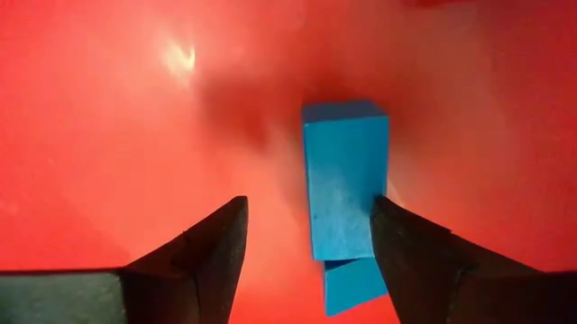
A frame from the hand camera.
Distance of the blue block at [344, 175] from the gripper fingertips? 0.017 m
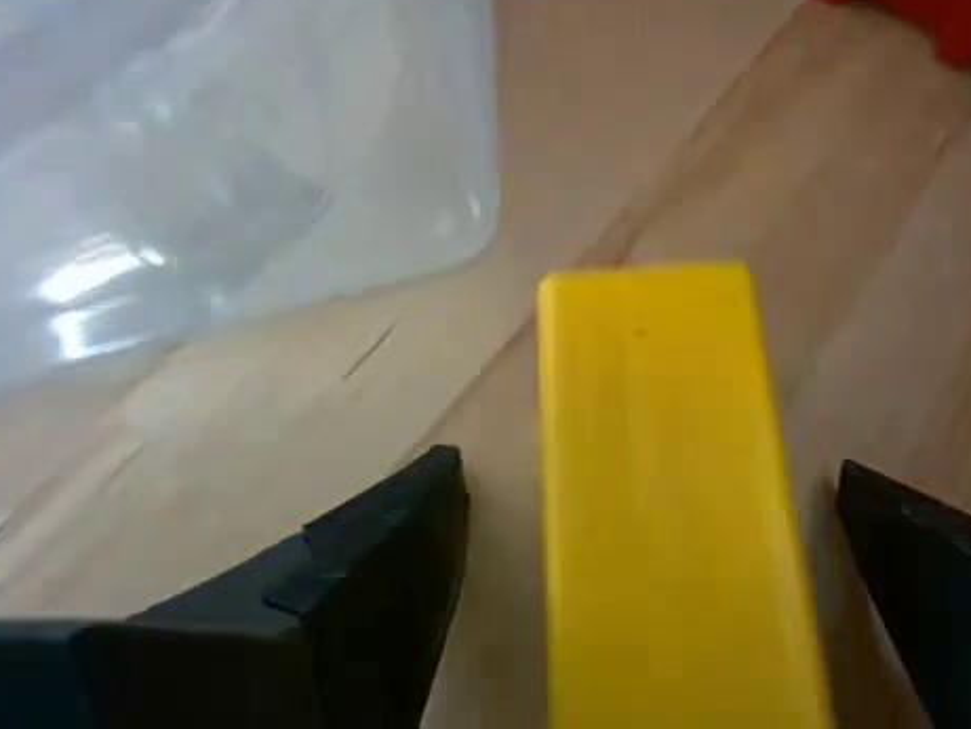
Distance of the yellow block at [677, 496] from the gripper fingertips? 0.030 m
